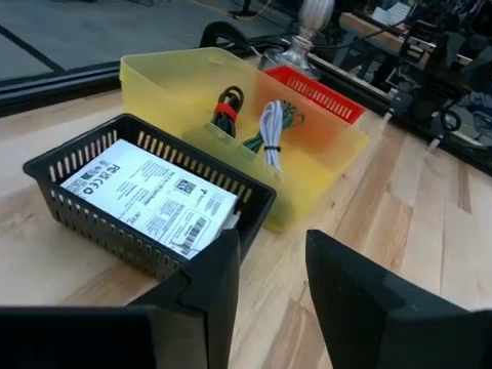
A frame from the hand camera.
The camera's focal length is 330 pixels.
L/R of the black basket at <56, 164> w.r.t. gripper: left
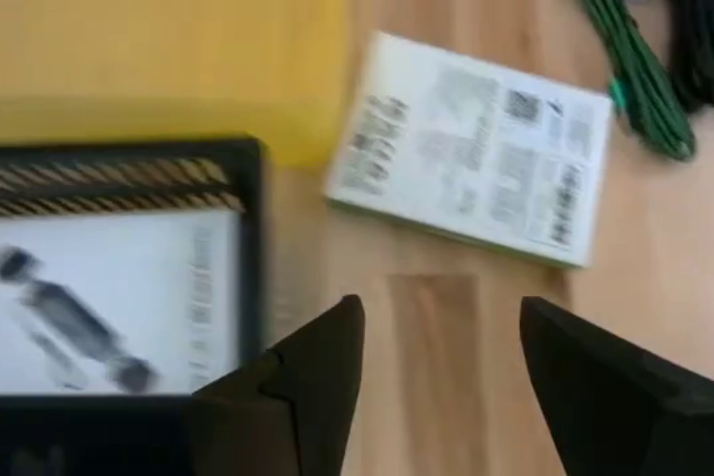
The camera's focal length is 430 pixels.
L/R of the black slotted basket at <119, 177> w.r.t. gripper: left
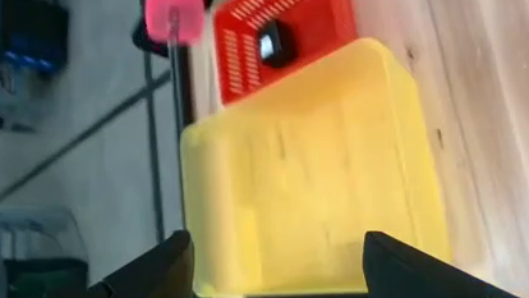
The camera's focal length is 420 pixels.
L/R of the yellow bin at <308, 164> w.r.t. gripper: right
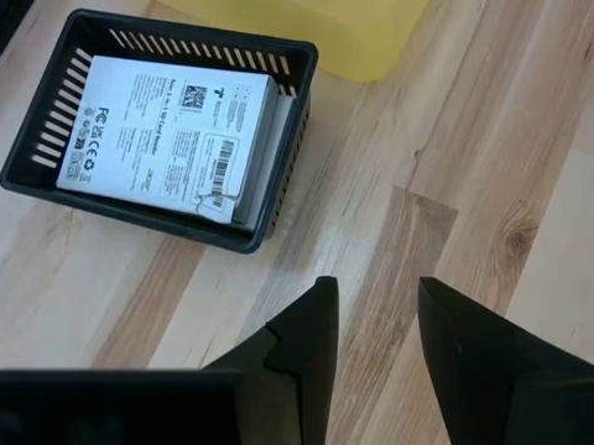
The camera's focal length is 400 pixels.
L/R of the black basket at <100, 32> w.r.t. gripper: left
